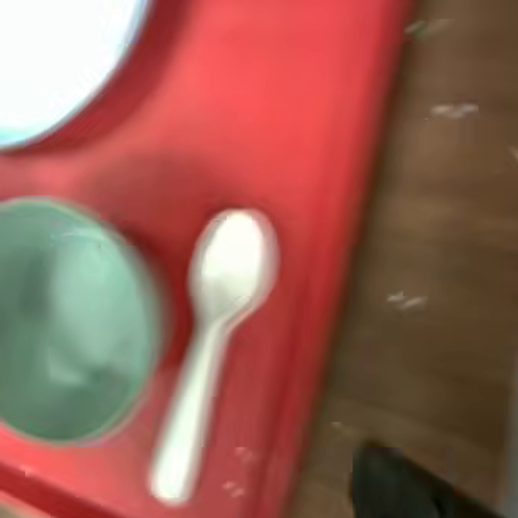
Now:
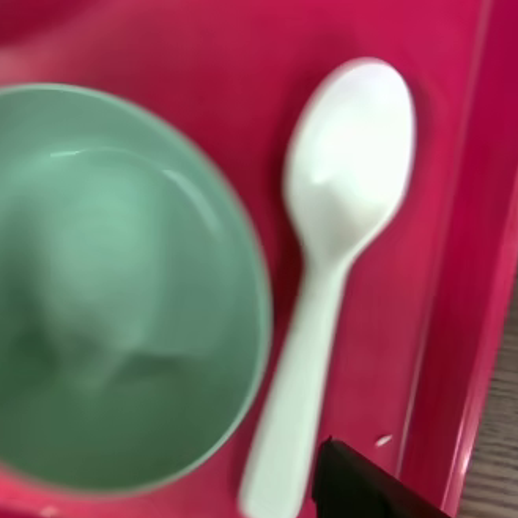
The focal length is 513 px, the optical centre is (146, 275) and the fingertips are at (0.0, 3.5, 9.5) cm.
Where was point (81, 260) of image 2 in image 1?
[66, 299]
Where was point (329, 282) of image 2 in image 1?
[208, 337]
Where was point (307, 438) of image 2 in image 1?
[192, 442]
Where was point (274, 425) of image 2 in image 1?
[176, 432]
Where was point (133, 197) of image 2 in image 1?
[100, 268]
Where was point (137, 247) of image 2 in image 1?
[97, 299]
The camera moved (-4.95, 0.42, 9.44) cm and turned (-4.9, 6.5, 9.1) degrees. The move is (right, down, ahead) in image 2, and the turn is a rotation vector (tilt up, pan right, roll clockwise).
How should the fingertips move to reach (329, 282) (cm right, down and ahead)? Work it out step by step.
Same point in image 1: (208, 337)
Lens distortion: small
Without the rotation = (208, 337) rotated by (4.9, -6.5, -9.1) degrees = (155, 287)
Parallax in x = 155 - 329 = -174 px
Pixels from centre = 155 - 146 = 9 px
Depth = (focal length * move right - pixels from centre * move ahead) / parallax = (513 * (-4.95) - 9 * 9.44) / (-174) = (-2539.35 - 84.96) / (-174) = -2624.31 / (-174) = 15.1 cm
Right of the camera = (x - centre x) * depth / focal length = (329 - 146) * 15.1 / 513 = 5.4 cm
Down from the camera = (y - centre y) * depth / focal length = (282 - 275) * 15.1 / 513 = 0.2 cm
From the fingertips = (right, down, depth) - fingertips = (5.4, 0.2, 15.1) - (0.0, 3.5, 9.5) = (5.4, -3.3, 5.6) cm
Would closing now pinch that exact spot? no
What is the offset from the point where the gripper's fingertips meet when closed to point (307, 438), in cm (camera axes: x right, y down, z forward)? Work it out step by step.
Same point in image 1: (192, 442)
Lens distortion: small
Without the rotation = (192, 442) rotated by (4.9, -6.5, -9.1) degrees = (155, 389)
Parallax in x = 155 - 307 = -152 px
Pixels from centre = 155 - 146 = 9 px
Depth = (focal length * move right - pixels from centre * move ahead) / parallax = (513 * (-4.95) - 9 * 9.44) / (-152) = (-2539.35 - 84.96) / (-152) = -2624.31 / (-152) = 17.3 cm
Right of the camera = (x - centre x) * depth / focal length = (307 - 146) * 17.3 / 513 = 5.4 cm
Down from the camera = (y - centre y) * depth / focal length = (438 - 275) * 17.3 / 513 = 5.5 cm
From the fingertips = (right, down, depth) - fingertips = (5.4, 5.5, 17.3) - (0.0, 3.5, 9.5) = (5.4, 2.0, 7.8) cm
Would closing now pinch that exact spot? no
